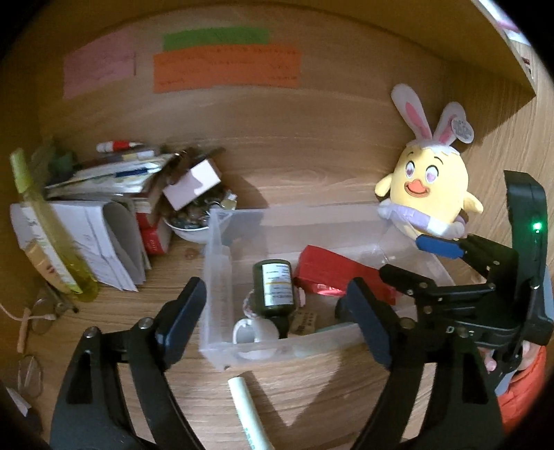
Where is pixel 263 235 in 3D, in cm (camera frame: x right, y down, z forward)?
(-1.7, 1.5, 26.9)

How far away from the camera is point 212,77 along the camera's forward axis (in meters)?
0.23

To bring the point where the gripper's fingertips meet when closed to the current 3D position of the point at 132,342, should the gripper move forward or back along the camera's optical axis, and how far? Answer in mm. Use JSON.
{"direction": "back", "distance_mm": 72}

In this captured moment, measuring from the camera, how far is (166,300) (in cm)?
22.2

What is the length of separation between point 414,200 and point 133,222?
397mm

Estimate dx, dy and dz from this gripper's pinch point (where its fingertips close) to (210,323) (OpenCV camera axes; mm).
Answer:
(-49, 39, 10)

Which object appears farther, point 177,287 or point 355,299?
point 177,287

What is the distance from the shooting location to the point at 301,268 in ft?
0.79

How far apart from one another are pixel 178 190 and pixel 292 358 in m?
0.23

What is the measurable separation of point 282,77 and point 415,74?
25.3cm

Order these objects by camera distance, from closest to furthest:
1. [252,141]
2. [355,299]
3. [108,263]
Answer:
[355,299] → [108,263] → [252,141]

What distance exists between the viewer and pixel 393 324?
70mm

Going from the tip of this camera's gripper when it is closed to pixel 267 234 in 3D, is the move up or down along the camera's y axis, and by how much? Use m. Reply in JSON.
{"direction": "up", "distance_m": 0.022}

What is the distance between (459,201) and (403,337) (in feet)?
1.03

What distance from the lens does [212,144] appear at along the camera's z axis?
0.29 meters

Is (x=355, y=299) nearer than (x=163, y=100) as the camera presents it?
Yes

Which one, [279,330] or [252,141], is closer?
[279,330]

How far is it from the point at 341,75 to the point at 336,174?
0.17 m

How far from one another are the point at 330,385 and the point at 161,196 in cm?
30.2

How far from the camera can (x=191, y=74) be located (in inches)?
8.62

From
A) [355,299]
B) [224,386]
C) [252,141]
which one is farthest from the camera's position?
[252,141]

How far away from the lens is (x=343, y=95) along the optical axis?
276mm

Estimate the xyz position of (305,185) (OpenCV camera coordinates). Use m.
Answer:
(0.051, -0.067, 0.367)

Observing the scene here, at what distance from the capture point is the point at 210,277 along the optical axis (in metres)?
0.17

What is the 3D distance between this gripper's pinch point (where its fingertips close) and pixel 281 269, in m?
0.08

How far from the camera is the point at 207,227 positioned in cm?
25.1

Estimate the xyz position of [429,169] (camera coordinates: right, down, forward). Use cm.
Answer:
(23.8, -8.4, 26.1)
